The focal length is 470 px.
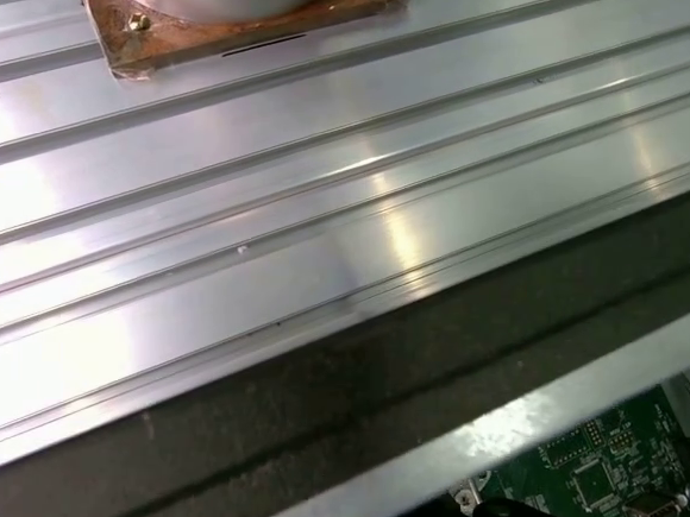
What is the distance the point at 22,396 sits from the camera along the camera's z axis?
19.7 cm

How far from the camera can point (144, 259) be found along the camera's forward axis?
0.215 m

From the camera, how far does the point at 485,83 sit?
260mm

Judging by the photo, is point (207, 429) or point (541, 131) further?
point (541, 131)

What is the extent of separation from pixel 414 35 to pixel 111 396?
23.7 centimetres

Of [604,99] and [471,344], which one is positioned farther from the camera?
[604,99]

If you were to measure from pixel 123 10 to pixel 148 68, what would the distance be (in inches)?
1.16

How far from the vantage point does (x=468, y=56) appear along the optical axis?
0.262m

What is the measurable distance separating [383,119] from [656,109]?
0.164 meters

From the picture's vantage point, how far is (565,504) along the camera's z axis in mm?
194

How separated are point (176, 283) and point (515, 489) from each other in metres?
0.172

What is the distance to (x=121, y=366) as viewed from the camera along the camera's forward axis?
0.207 metres

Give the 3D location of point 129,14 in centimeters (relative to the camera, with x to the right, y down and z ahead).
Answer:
(-10.3, -11.6, 22.6)

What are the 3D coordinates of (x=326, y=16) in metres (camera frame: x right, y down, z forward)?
(-0.009, -0.125, 0.245)

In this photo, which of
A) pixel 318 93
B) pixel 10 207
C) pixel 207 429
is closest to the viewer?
pixel 207 429

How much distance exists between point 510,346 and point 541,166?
0.769 feet

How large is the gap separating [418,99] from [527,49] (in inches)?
2.96

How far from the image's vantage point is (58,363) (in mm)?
202

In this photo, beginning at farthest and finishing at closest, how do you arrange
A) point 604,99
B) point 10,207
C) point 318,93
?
point 604,99 → point 318,93 → point 10,207

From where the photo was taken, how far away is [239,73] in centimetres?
23.9

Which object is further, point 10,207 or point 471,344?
point 10,207

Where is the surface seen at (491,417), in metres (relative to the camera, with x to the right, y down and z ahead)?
(0.015, 0.016, 0.047)

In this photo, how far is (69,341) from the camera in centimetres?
20.4
